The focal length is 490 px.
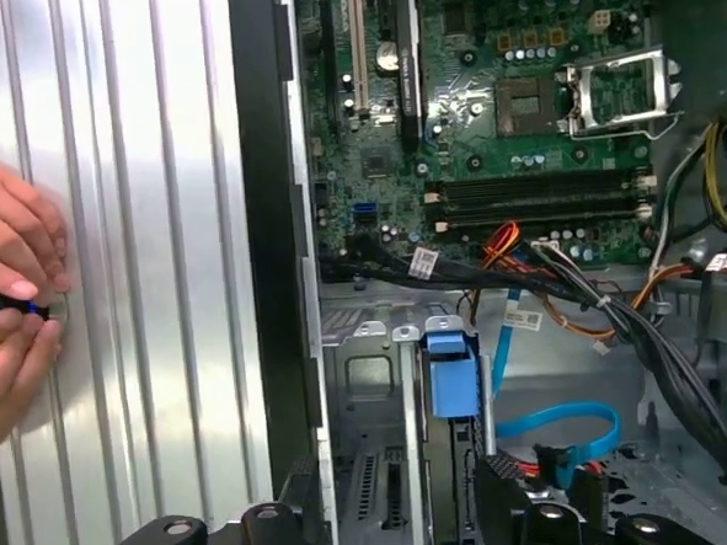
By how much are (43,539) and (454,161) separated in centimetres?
46.2

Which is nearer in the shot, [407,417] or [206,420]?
[407,417]

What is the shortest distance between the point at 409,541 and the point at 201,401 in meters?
0.219

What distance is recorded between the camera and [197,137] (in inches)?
15.20

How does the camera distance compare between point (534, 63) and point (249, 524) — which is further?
point (534, 63)

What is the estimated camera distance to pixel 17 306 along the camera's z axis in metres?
0.358

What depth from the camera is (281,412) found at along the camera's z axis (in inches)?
8.32

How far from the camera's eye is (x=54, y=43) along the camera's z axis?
1.276ft

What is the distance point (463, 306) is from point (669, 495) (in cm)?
17.7

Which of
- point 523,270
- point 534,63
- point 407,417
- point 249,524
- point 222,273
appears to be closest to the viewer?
point 249,524

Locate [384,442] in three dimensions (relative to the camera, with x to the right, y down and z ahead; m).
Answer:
(0.016, 0.133, 0.379)

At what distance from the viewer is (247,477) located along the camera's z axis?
39.6 centimetres

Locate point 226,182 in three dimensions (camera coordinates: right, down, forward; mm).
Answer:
(-107, -70, 387)

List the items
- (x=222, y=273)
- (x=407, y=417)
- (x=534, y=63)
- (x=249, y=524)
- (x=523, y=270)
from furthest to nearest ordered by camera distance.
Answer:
1. (x=222, y=273)
2. (x=534, y=63)
3. (x=523, y=270)
4. (x=407, y=417)
5. (x=249, y=524)

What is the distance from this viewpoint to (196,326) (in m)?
0.394

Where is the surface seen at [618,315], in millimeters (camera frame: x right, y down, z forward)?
(152, 26, 287)

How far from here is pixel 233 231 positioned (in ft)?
1.273

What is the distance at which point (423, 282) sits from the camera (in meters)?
0.296

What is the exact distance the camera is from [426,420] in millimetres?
229

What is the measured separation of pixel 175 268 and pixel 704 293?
368 millimetres

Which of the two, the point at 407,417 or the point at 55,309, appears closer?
the point at 407,417

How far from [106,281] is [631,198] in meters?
0.405

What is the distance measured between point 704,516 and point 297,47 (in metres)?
0.335
